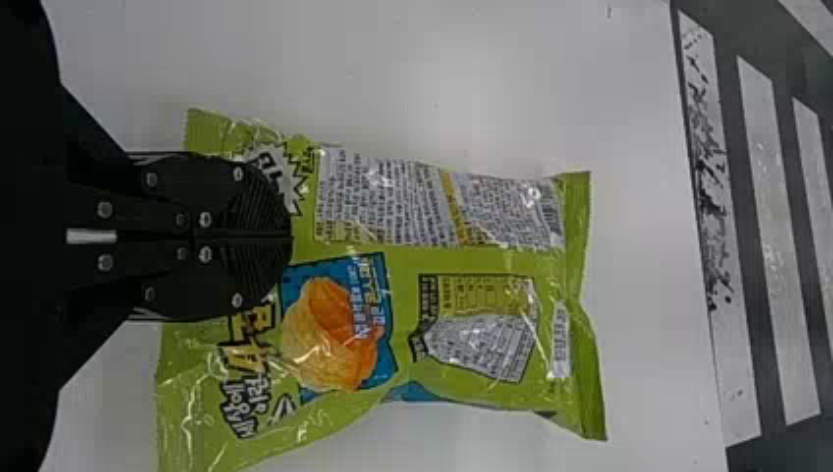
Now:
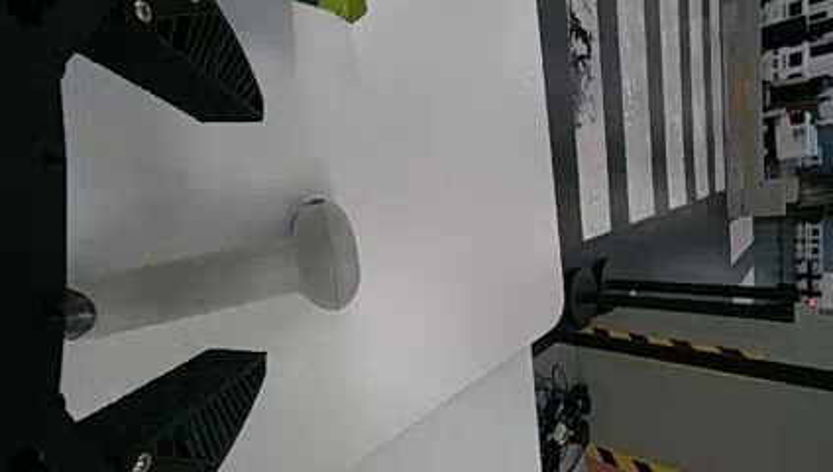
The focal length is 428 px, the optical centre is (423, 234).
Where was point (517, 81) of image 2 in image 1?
[693, 433]
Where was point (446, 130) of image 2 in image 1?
out of view
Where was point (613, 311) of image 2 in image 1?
out of view
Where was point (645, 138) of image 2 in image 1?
[798, 318]
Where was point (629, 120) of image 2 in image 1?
[775, 298]
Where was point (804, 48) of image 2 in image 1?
out of view
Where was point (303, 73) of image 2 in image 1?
out of view
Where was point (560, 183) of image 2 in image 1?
hidden
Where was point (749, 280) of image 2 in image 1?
out of view
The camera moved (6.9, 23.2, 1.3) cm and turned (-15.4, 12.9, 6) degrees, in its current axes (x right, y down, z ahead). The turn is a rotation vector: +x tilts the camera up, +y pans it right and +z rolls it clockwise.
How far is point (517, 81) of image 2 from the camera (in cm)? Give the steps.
Same point in image 1: (693, 433)
Lens distortion: small
With the camera's turn undone = (693, 433) rotated by (15.4, -12.9, -6) degrees = (570, 274)
Parallax in y = 274 - 81 = 193 px
Pixels from centre = 274 - 234 = 40 px
Depth = (focal length * move down - pixels from centre * move ahead) / parallax = (428 * 23.2 - 40 * 1.3) / 193 = (9929.6 - 52) / 193 = 9877.6 / 193 = 51.2 cm
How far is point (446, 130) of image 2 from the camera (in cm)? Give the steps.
Same point in image 1: out of view, so can't triangulate
Depth by eye ~ 41.4 cm
